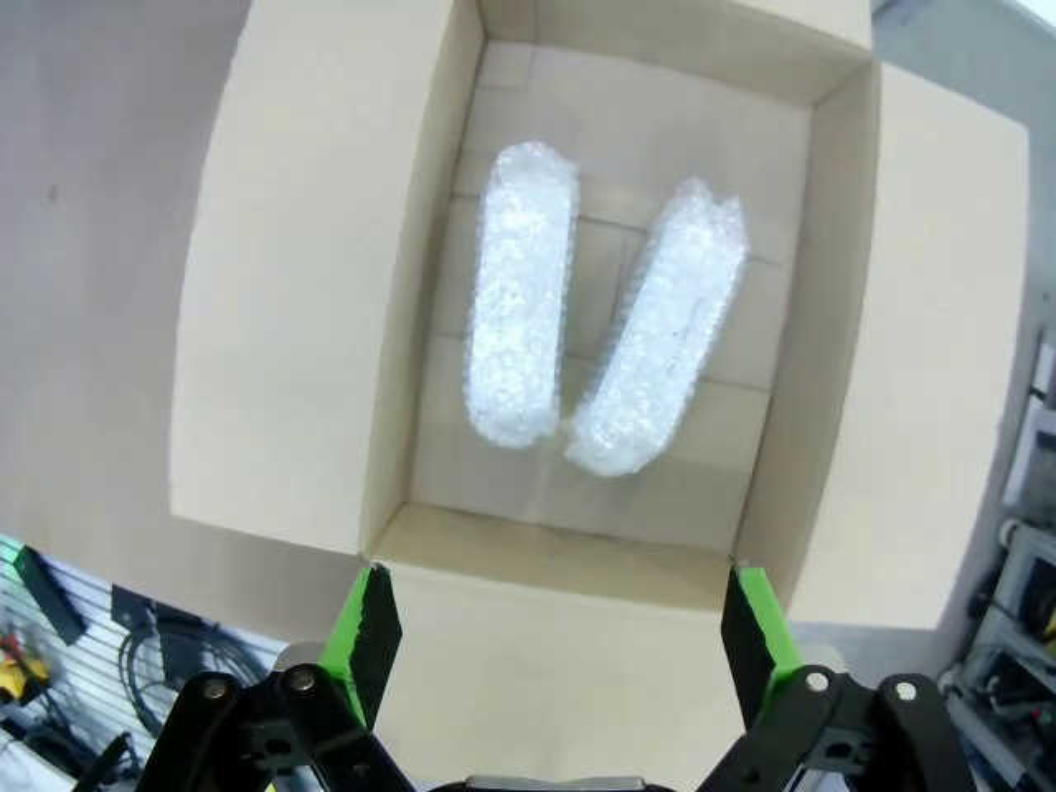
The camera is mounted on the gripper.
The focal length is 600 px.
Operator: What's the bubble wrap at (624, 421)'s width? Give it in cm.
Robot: 5.5
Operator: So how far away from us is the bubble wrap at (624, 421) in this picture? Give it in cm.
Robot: 32.6
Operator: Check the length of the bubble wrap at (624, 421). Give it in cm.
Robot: 16.8
